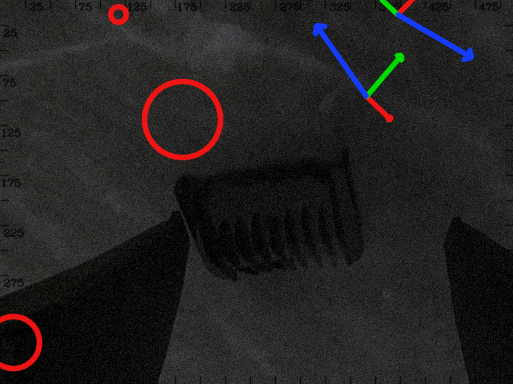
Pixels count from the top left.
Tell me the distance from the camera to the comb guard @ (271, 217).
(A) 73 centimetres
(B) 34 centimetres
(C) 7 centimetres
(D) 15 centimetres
(D)
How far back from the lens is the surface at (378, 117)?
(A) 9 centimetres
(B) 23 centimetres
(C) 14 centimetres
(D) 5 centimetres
(C)
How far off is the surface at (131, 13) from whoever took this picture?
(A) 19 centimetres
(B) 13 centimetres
(B)
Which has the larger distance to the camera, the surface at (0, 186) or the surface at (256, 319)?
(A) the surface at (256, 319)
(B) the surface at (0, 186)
(A)
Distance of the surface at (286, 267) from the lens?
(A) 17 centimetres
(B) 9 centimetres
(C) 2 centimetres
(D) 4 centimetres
(A)
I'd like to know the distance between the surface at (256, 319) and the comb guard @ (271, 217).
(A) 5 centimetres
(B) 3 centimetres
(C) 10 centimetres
(A)
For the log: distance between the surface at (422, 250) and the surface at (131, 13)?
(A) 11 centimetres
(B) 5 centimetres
(A)
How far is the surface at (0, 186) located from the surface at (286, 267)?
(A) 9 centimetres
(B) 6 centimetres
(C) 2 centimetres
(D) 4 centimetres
(A)
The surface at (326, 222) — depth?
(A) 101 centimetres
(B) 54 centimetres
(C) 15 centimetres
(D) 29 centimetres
(C)
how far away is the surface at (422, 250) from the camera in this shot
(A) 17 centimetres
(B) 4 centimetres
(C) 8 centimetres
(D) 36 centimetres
(A)
